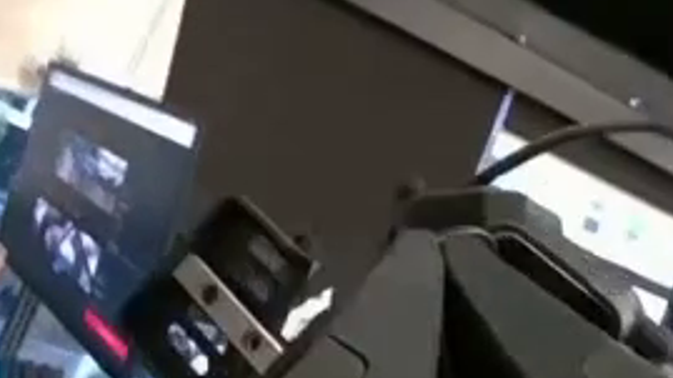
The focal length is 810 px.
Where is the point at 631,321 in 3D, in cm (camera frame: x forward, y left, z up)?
(23.3, -8.5, -3.8)

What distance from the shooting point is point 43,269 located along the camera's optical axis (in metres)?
1.183

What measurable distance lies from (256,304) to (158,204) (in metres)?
0.783

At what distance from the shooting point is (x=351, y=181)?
365.2 cm

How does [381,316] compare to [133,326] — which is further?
[133,326]

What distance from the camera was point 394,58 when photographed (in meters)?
3.708

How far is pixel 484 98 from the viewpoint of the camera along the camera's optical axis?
3892mm

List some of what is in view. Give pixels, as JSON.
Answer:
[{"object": "thin cord", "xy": [626, 128]}]

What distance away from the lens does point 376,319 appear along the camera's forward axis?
0.262ft

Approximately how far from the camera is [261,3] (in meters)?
3.468

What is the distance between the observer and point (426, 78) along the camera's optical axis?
3.778 metres

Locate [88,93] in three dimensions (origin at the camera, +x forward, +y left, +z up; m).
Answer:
(1.211, 0.369, 0.143)

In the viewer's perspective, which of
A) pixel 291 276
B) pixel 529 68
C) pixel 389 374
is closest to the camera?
pixel 389 374

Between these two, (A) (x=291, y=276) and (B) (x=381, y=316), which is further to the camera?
(A) (x=291, y=276)

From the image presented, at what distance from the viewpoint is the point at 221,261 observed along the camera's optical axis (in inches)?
10.19

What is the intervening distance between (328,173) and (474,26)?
40.23 inches

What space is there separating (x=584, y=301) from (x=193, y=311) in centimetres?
11.7

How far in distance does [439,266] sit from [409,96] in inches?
145.26
